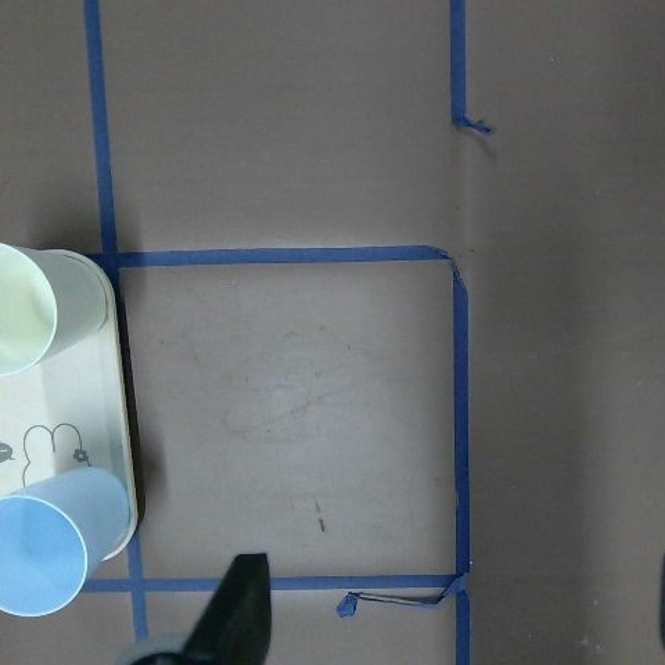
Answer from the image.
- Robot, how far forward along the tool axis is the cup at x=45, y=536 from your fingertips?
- 0.270 metres
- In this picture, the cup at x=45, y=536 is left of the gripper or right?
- left
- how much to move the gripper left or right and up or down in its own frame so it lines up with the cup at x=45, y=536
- 0.275 metres to the left, 0.114 metres down
